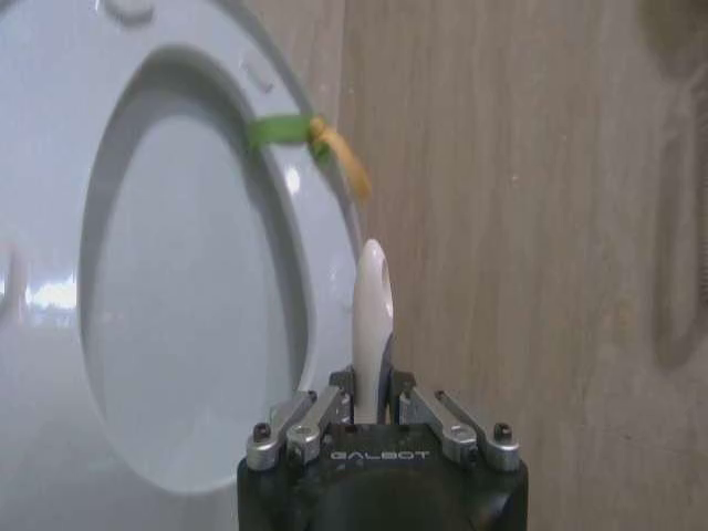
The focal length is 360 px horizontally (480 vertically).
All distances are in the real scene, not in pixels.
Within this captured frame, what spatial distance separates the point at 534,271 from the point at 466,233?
0.133 m

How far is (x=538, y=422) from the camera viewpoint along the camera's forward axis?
0.573 meters

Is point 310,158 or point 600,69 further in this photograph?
point 600,69

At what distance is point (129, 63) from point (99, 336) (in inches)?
6.90

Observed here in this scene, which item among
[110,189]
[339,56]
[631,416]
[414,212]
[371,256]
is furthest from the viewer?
[339,56]

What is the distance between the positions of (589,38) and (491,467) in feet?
2.087

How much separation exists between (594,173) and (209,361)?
1.894 ft

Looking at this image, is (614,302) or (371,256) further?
(614,302)

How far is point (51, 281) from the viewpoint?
22.1cm

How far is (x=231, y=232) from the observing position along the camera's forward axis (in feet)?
1.315

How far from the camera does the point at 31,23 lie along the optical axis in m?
0.246

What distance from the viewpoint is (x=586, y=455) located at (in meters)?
0.528

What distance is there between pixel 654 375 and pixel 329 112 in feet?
2.453

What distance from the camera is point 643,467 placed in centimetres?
48.6

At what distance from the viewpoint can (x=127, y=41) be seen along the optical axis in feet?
0.988

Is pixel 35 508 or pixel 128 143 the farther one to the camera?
pixel 128 143

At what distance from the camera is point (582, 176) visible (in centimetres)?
55.4

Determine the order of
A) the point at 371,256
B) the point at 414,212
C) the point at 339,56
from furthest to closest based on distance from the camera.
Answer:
1. the point at 339,56
2. the point at 414,212
3. the point at 371,256

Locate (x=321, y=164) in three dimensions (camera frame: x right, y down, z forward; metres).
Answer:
(-0.043, -0.094, 0.438)

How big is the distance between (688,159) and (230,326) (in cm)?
61.5

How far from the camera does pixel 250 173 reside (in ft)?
1.382

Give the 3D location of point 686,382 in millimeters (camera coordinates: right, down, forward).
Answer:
(437, 116, 464)

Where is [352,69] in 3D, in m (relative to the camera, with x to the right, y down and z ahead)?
(-0.011, -0.372, 0.898)
